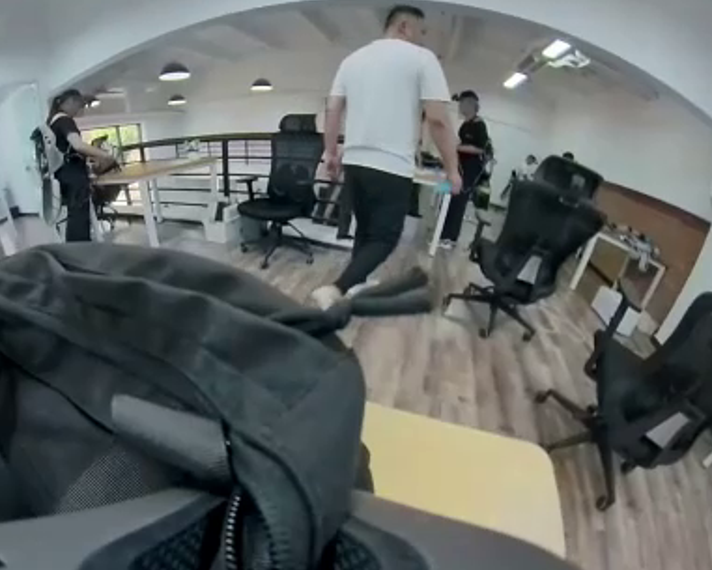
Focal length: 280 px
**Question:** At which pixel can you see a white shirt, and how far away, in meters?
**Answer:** <384, 141>, 1.3 meters

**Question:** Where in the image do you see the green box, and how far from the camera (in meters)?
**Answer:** I can't find the green box in this picture.

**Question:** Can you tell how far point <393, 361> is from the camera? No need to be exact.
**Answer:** It's roughly 1.5 meters from the lens.

